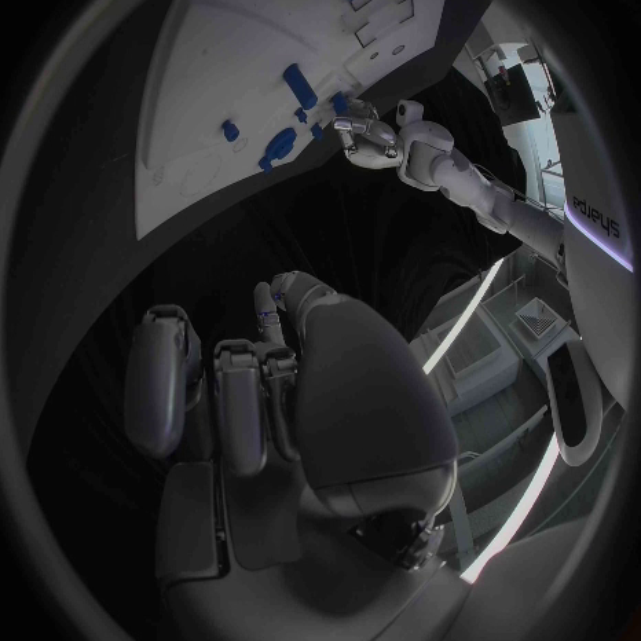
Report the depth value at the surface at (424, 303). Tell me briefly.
Looks like 128.0 cm.

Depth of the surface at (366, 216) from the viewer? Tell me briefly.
91.1 cm or so.

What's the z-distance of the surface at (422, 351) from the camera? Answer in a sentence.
I'd estimate 235.3 cm.

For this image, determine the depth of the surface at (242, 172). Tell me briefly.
27.1 cm from the camera.

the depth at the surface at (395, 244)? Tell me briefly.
Roughly 101.9 cm from the viewpoint.

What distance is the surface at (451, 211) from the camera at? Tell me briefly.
Somewhere near 100.4 cm.

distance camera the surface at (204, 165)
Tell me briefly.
About 17.1 cm from the camera.

